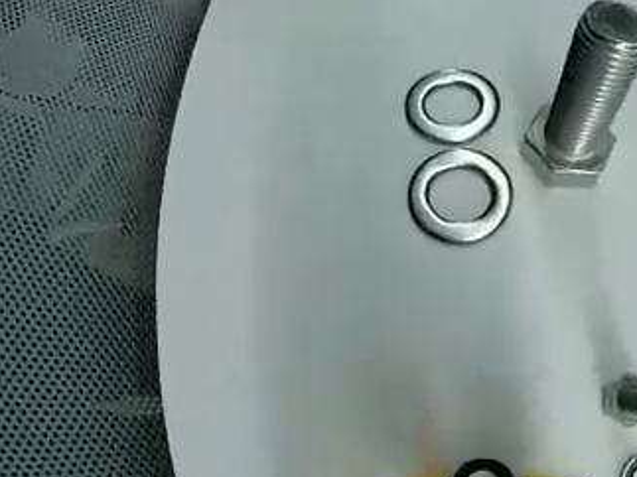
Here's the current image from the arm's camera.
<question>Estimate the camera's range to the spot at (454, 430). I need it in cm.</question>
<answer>11.3cm.</answer>
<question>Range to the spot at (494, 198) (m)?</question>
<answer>0.131m.</answer>
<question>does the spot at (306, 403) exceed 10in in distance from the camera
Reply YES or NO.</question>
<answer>NO.</answer>
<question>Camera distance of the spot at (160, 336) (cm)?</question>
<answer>16.0cm.</answer>
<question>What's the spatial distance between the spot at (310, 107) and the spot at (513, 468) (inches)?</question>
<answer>6.1in.</answer>
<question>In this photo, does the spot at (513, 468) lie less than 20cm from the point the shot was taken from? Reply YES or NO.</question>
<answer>YES.</answer>
